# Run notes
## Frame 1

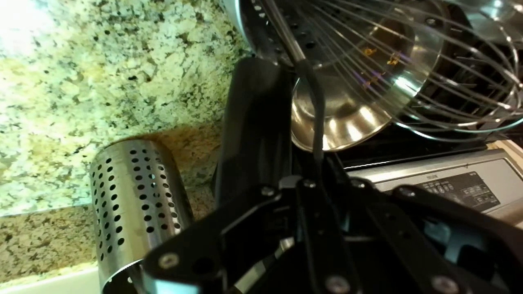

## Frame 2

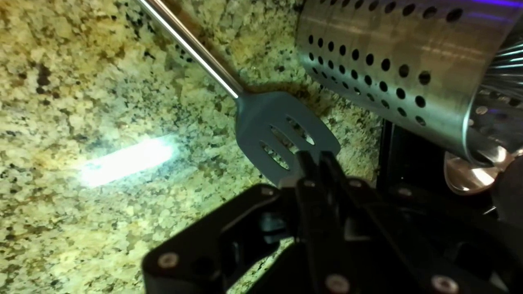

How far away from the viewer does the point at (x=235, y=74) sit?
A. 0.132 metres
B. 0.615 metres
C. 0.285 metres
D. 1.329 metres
C.
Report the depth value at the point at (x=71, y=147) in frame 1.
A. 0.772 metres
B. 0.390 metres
B.
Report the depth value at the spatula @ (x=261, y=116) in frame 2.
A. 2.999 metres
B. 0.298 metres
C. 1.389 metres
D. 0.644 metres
B.
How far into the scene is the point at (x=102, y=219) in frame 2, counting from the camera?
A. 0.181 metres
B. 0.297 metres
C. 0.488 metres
B.
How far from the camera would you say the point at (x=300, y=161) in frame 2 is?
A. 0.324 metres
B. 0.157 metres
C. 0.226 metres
B.
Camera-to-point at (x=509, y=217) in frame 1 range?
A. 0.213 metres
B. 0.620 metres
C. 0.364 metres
B.
